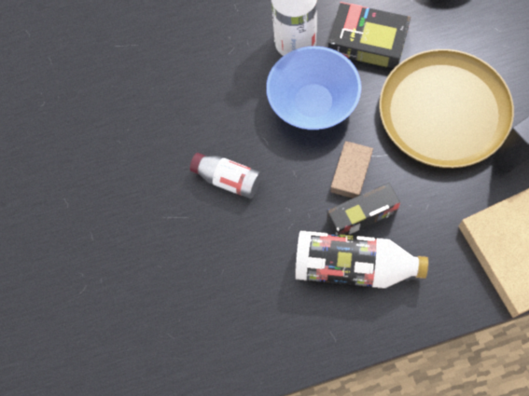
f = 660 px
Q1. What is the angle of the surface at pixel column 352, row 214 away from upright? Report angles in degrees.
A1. 90 degrees

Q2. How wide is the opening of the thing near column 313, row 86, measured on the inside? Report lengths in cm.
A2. 14 cm

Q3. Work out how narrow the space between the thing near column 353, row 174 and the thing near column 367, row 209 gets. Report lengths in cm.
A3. 1 cm

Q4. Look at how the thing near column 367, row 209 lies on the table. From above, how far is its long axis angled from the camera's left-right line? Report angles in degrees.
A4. 24 degrees

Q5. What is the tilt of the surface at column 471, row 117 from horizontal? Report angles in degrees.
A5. 0 degrees

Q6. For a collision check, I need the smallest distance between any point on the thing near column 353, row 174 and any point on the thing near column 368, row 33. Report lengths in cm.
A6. 16 cm

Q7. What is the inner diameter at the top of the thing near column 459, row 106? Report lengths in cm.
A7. 20 cm

